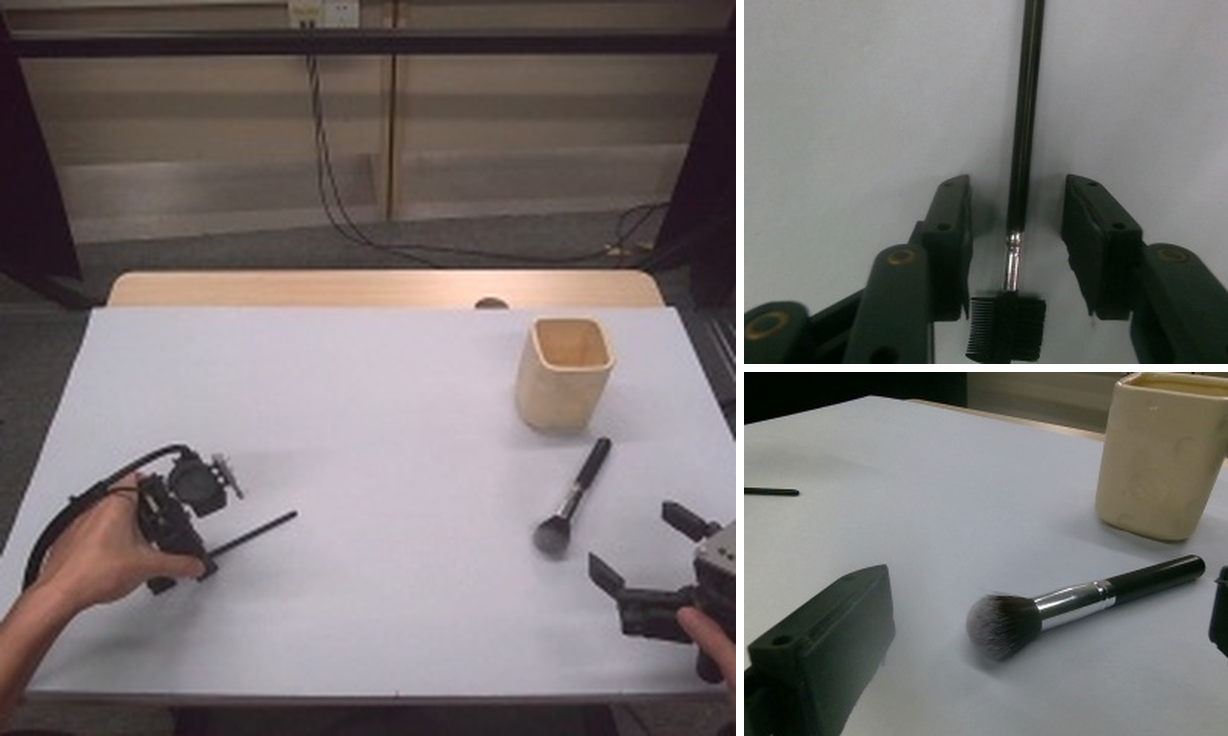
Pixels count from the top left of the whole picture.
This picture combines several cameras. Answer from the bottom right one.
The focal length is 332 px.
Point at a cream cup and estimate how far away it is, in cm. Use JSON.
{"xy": [1170, 456], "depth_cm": 22.2}
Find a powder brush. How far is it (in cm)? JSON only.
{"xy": [1064, 604], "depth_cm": 18.8}
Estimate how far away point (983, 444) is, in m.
0.439
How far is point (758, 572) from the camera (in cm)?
23.0
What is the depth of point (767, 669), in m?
0.055
